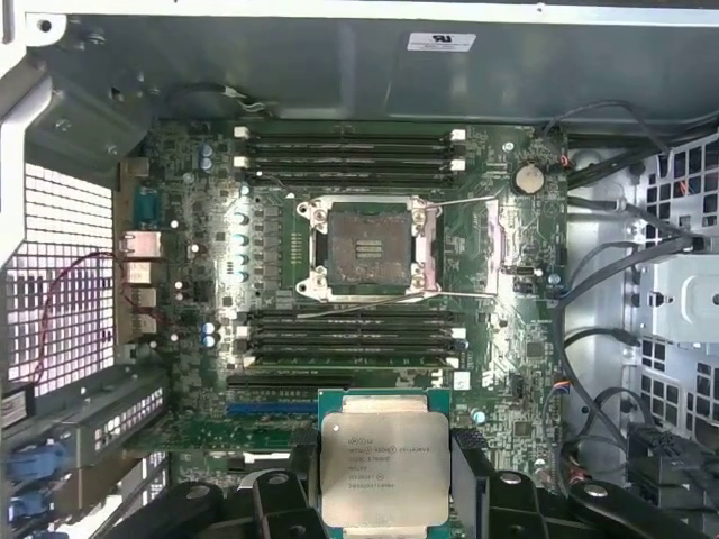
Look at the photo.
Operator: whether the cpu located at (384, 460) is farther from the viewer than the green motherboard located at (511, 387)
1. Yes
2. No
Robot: 2
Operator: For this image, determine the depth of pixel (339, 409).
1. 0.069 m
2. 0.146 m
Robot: 2
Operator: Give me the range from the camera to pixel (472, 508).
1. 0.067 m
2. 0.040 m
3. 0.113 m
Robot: 3
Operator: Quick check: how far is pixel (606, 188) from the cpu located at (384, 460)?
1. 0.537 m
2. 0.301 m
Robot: 2
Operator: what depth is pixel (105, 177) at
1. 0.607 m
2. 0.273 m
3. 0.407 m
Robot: 2
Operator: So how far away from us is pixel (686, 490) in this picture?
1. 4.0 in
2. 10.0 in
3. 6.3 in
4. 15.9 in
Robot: 2
